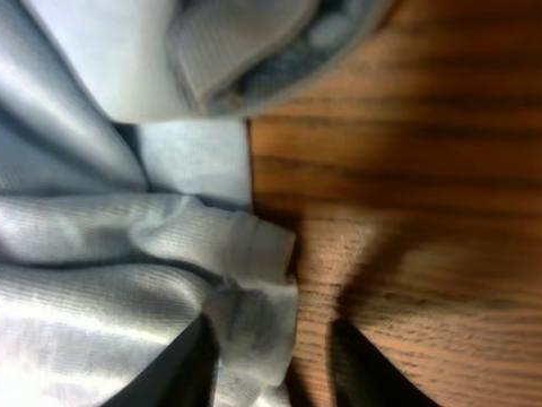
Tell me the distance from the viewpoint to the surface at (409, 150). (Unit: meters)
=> It's roughly 0.073 meters from the lens.
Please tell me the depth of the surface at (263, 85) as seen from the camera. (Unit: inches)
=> About 2.8 inches from the camera.
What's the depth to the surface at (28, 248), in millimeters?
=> Its depth is about 89 millimeters.
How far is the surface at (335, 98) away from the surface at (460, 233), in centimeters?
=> Roughly 3.9 centimeters in a straight line.
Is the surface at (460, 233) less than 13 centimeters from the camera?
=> yes
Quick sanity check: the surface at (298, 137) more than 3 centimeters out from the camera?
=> yes
